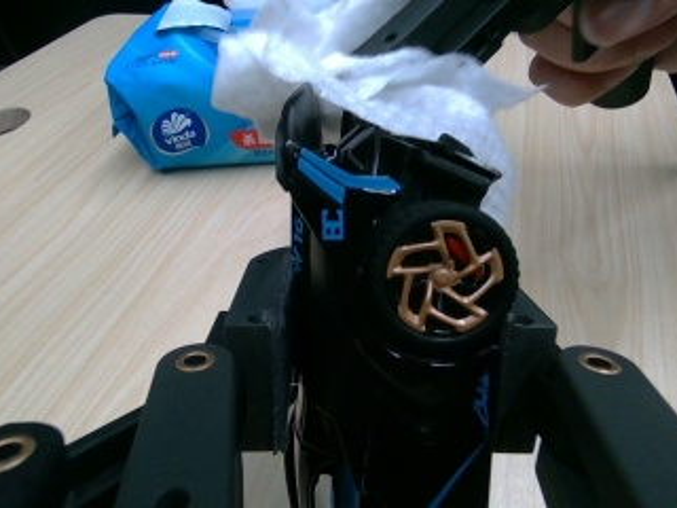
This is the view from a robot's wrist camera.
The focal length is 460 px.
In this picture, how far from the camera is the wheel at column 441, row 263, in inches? It's about 2.8 in away.
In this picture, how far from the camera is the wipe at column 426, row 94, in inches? It's about 3.2 in away.
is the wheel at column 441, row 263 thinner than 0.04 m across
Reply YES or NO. YES
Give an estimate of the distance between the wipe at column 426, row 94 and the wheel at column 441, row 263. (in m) About 0.031 m.
